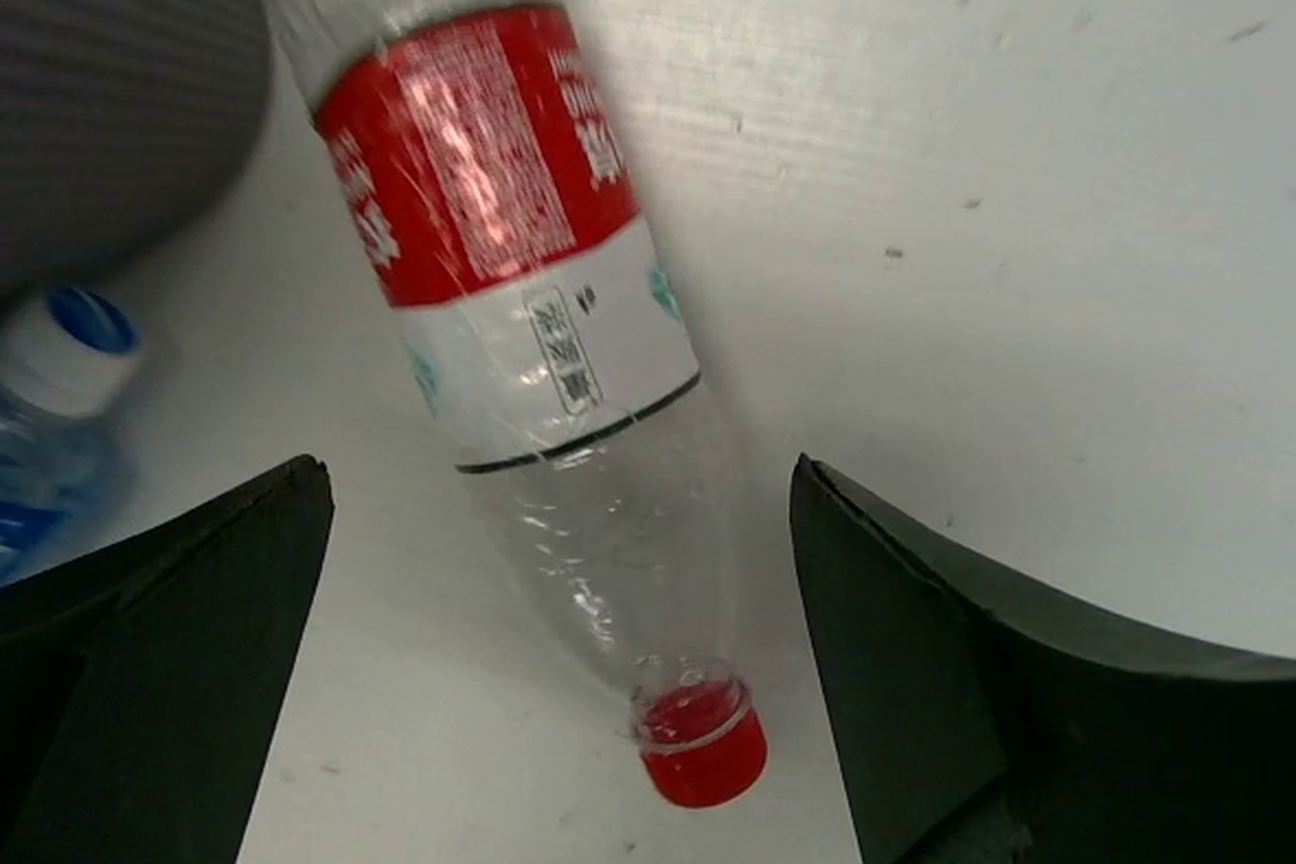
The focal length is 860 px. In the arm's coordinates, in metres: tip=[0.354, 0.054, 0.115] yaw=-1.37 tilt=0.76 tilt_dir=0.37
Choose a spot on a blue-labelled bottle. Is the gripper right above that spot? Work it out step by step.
Blue-labelled bottle: pixel (3, 444)
Going straight down, the gripper lands at: (588, 440)
Gap right in the picture: about -0.154 m
Gap up in the picture: about -0.010 m
Picture right, in the arm's axes = (cos(yaw), sin(yaw)) = (cos(-1.37), sin(-1.37)) = (0.199, -0.980)
Picture up, in the arm's axes = (-sin(yaw), cos(yaw)) = (0.980, 0.199)
Move = gap right * picture right + gap up * picture up = -0.154 * (0.199, -0.980) + (-0.010) * (0.980, 0.199) = (-0.040, 0.149) m
Goal = tip + move = (0.354, 0.054) + (-0.040, 0.149) = (0.314, 0.203) m
Length of the move = sqrt((-0.040)^2 + 0.149^2) = 0.154 m
Lined up (within 0.02 m)? 0.154 >= 0.02, so no
